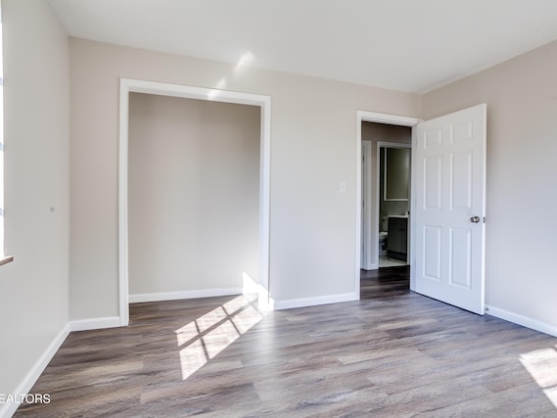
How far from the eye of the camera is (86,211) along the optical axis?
2.66m

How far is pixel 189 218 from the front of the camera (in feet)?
12.0

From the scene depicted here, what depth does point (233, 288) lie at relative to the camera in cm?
383

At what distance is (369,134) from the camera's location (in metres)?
5.18

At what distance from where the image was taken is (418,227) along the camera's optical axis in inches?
153

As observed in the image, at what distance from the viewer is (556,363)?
219 cm

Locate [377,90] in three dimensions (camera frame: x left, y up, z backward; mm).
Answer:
(-1145, 1372, -3696)

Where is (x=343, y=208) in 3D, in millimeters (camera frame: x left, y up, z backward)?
(-719, 11, -3549)

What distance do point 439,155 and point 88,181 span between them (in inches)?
139

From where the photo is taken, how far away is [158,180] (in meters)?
3.51

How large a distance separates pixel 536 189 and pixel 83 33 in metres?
4.02

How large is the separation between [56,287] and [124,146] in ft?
4.04

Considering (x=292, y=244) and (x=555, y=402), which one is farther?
(x=292, y=244)

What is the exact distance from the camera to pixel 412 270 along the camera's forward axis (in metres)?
4.04

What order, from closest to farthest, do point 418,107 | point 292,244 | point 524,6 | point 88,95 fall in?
point 524,6
point 88,95
point 292,244
point 418,107

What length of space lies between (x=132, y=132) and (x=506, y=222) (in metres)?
3.86

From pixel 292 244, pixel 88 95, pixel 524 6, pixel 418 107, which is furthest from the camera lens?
pixel 418 107

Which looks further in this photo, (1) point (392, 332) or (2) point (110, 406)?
(1) point (392, 332)

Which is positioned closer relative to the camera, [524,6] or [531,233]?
[524,6]

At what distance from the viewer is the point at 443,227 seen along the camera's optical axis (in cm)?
352

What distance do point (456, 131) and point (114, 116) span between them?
11.0 ft

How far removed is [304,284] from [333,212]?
832mm

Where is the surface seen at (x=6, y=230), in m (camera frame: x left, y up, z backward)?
(1.37, -0.11, -1.58)
